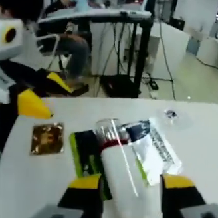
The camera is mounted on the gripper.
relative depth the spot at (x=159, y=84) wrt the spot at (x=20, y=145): 157 cm
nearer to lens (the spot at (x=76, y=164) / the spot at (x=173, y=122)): the spot at (x=76, y=164)
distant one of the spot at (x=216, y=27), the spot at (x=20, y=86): the spot at (x=216, y=27)
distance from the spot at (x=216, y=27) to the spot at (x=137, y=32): 291 cm
